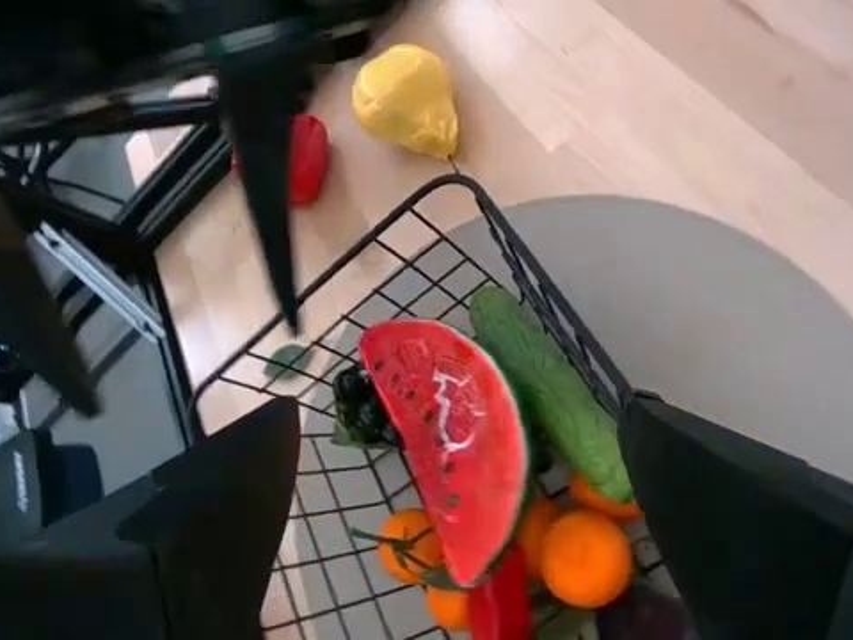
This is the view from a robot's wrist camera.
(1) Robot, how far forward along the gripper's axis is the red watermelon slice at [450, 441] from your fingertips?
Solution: 0.162 m.
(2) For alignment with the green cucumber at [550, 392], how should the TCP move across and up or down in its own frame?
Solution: 0.057 m right and 0.087 m down.
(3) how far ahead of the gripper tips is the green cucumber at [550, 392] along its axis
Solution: 0.173 m.
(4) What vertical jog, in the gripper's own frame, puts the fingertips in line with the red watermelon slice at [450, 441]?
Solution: 0.110 m down.
